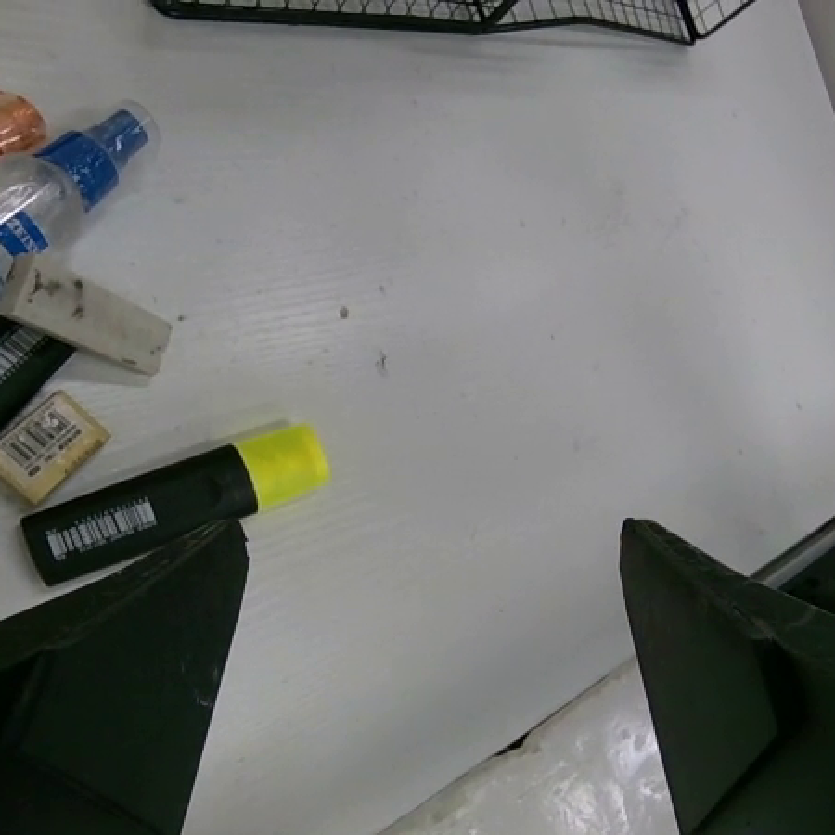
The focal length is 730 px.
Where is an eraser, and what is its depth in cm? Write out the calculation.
Pixel: (56, 436)
Edges: (8, 481), (85, 411)
Size in pixels = sqrt((85 - 8)^2 + (481 - 411)^2) = 104 px
Physical size ≈ 3.1 cm
Distance from the camera = focal length * physical size / size in pixels = 730 * 3.1 / 104 = 21.8 cm
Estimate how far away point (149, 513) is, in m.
0.242
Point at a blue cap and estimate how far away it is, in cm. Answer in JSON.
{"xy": [93, 156], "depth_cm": 24.4}
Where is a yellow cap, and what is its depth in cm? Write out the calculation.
Pixel: (288, 468)
Edges: (252, 476), (321, 449)
Size in pixels = sqrt((321 - 252)^2 + (476 - 449)^2) = 74 px
Physical size ≈ 2.9 cm
Distance from the camera = focal length * physical size / size in pixels = 730 * 2.9 / 74 = 28.6 cm
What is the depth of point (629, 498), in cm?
40.0
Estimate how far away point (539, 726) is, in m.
0.335
